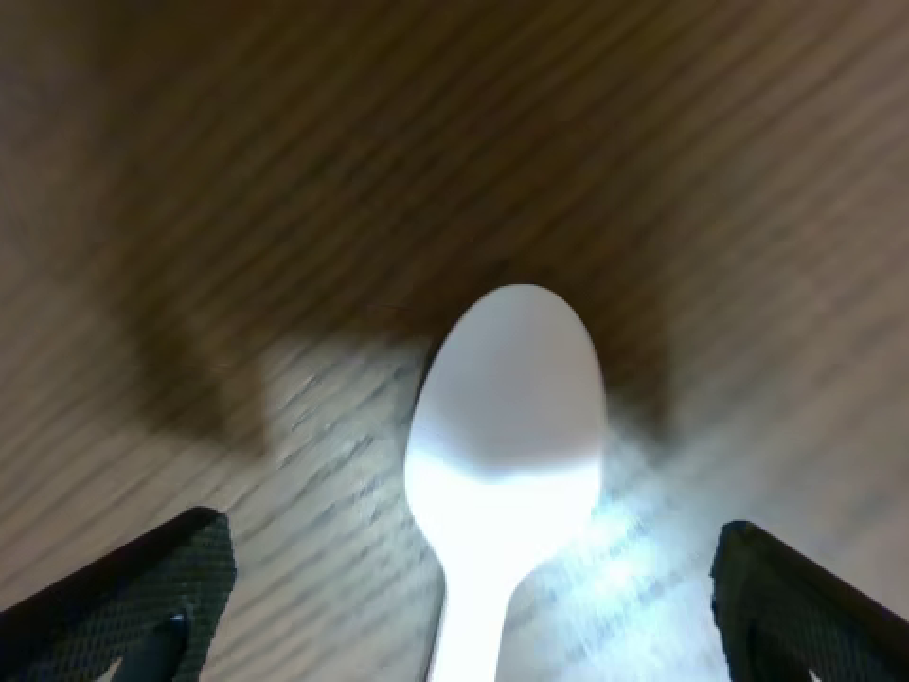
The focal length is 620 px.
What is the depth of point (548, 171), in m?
0.096
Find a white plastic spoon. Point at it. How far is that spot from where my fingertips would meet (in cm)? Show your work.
Where the fingertips would meet: at (466, 564), depth ≈ 9.5 cm
White plastic spoon: at (504, 446), depth ≈ 10.4 cm
Forward = object depth - fingertip depth = 10.4 - 9.5 = 0.9 cm
Right of the fingertips ≈ 0.6 cm
Down from the fingertips ≈ -1.7 cm
Distance = √(forward² + right² + down²) = √(0.9² + 0.6² + (-1.7)²) = 2.0 cm
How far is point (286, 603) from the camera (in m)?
0.119
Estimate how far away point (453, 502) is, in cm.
11.0
